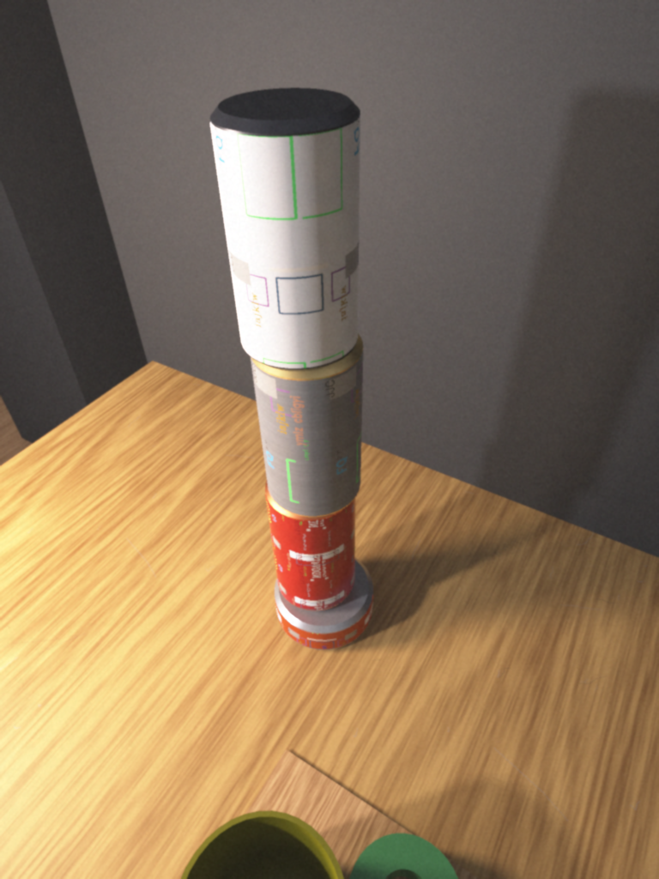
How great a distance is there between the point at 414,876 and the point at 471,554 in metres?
0.269

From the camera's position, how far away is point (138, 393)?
30.13 inches

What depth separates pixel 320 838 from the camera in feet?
1.053

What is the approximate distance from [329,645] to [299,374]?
0.267 meters

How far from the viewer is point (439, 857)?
0.366 m

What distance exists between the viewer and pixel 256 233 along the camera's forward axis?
26.3 cm

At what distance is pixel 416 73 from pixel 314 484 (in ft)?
0.996

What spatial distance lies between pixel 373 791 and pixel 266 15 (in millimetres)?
583

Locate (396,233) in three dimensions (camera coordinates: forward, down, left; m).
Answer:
(0.502, -0.177, -0.058)

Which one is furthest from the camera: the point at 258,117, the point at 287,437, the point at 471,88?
the point at 471,88

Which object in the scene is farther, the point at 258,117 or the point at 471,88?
the point at 471,88

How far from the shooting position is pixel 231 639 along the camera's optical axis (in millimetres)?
503

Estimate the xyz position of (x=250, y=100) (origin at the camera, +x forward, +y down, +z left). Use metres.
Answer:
(0.259, -0.151, 0.035)

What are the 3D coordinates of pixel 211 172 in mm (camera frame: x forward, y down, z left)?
(571, -260, 115)

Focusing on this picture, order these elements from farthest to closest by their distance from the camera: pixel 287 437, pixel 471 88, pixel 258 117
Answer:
1. pixel 471 88
2. pixel 287 437
3. pixel 258 117

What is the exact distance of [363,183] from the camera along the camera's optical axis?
49.1 cm

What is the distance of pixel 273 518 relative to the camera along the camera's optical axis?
42.2 cm

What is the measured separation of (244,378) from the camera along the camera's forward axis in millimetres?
733

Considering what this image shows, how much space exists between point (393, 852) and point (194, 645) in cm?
22.0

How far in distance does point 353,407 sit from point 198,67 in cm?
36.9

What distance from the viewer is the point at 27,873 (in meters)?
0.382

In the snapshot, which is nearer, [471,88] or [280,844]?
[280,844]
